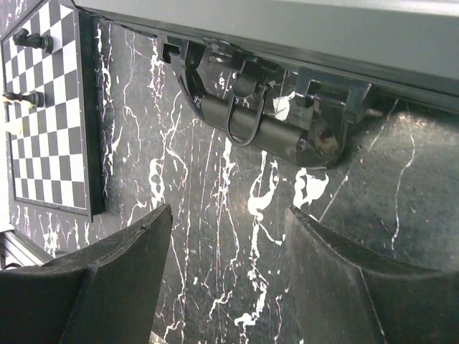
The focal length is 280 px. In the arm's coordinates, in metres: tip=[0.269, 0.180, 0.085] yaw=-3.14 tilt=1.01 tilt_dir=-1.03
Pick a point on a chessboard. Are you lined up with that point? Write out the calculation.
Chessboard: at (54, 154)
Where the gripper would land if lowered straight down: (289, 198)
Offset right in the picture ≈ -0.362 m
Offset up in the picture ≈ 0.034 m
Picture right, in the arm's axes = (cos(yaw), sin(yaw)) = (cos(-3.14), sin(-3.14)) = (-1.000, -0.002)
Picture up, in the arm's axes = (-sin(yaw), cos(yaw)) = (0.002, -1.000)
Move = offset right * picture right + offset up * picture up = -0.362 * (-1.000, -0.002) + 0.034 * (0.002, -1.000) = (0.362, -0.033) m
Target = tip + move = (0.269, 0.180) + (0.362, -0.033) = (0.631, 0.147) m
Distance to move = sqrt(0.362^2 + (-0.033)^2) = 0.364 m
Lined up (within 0.02 m)? 0.364 >= 0.02, so no
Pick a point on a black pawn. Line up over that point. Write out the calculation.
Black pawn: at (41, 42)
Where the gripper would land if lowered straight down: (289, 198)
Offset right in the picture ≈ -0.350 m
Offset up in the picture ≈ 0.186 m
Picture right, in the arm's axes = (cos(yaw), sin(yaw)) = (cos(-3.14), sin(-3.14)) = (-1.000, -0.002)
Picture up, in the arm's axes = (-sin(yaw), cos(yaw)) = (0.002, -1.000)
Move = offset right * picture right + offset up * picture up = -0.350 * (-1.000, -0.002) + 0.186 * (0.002, -1.000) = (0.350, -0.185) m
Target = tip + move = (0.269, 0.180) + (0.350, -0.185) = (0.619, -0.005) m
Distance to move = sqrt(0.350^2 + (-0.185)^2) = 0.396 m
Lined up already (within 0.02 m)? 0.396 >= 0.02, so no
